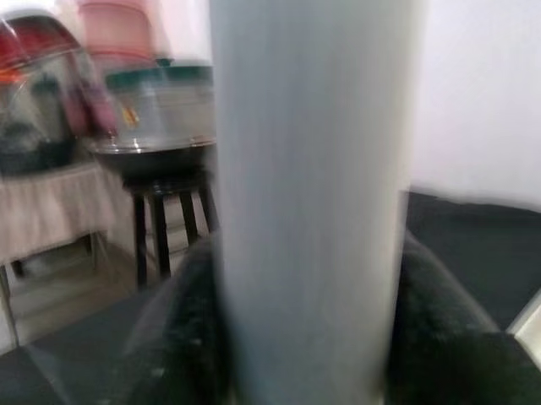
Comparing pixel column 135, row 77 and pixel column 296, row 241, the more distant object is pixel column 135, row 77.
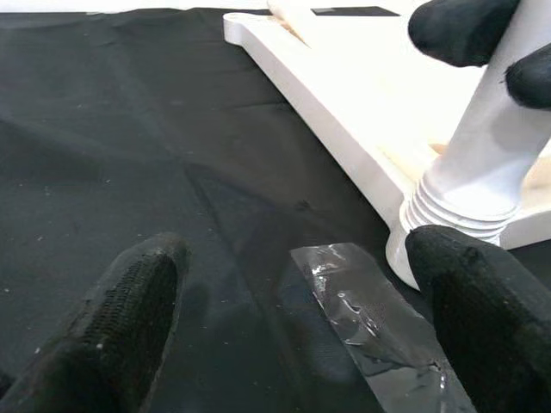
Comparing pixel column 281, row 181 and pixel column 208, row 285, the more distant object is pixel column 281, row 181.
